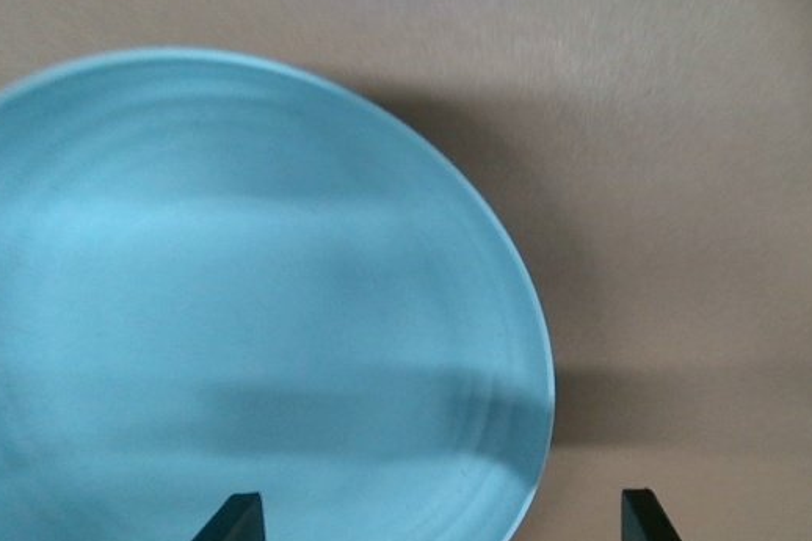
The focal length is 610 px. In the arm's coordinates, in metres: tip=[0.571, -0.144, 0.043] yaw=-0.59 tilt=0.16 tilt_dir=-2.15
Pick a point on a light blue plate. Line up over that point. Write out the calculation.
Light blue plate: pixel (246, 287)
Going straight down, the gripper lands at: (452, 415)
Gap right in the image ≈ -0.066 m
Gap up in the image ≈ 0.046 m
Image right, in the arm's axes = (cos(yaw), sin(yaw)) = (cos(-0.59), sin(-0.59)) = (0.831, -0.556)
Image up, in the arm's axes = (-sin(yaw), cos(yaw)) = (0.556, 0.831)
Move = gap right × image right + gap up × image up = -0.066 × (0.831, -0.556) + 0.046 × (0.556, 0.831) = (-0.029, 0.075) m
Goal = tip + move = (0.571, -0.144) + (-0.029, 0.075) = (0.542, -0.069) m
Length of the move = √((-0.029)² + 0.075²) = 0.080 m
Lined up before the move (within 0.02 m)? 0.080 ≥ 0.02, so no
